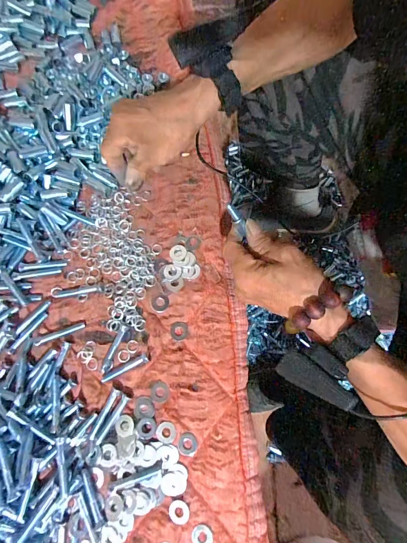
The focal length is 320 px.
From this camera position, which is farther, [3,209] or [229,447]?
[3,209]

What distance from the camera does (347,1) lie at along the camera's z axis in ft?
1.061

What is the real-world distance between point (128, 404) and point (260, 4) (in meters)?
1.327

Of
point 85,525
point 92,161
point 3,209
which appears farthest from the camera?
point 92,161

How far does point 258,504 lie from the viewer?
33.8 cm

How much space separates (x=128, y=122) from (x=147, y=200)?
0.108 metres

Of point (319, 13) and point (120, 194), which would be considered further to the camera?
point (120, 194)

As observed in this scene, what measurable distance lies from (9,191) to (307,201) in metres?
0.548

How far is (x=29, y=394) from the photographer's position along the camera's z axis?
349mm

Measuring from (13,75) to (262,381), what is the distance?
29.32 inches

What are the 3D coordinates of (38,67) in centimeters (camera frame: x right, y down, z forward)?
(-23.2, -28.8, 45.3)

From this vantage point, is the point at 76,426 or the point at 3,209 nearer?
the point at 76,426

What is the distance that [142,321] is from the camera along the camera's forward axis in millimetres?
375

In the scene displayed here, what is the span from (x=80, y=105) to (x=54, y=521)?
47.6 cm

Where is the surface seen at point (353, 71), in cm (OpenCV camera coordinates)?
(18.3, -24.3, 39.2)

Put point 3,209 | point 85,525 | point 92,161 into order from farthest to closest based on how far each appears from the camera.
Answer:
point 92,161, point 3,209, point 85,525

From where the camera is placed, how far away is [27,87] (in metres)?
0.453

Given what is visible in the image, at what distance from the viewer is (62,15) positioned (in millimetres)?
472

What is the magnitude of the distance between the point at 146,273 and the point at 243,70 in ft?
0.808

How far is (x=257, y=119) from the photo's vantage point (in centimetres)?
53.3

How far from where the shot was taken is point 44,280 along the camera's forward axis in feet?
1.288

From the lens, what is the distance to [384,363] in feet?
0.931

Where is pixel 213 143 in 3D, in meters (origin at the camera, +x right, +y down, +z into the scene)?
(0.014, -0.180, 0.450)
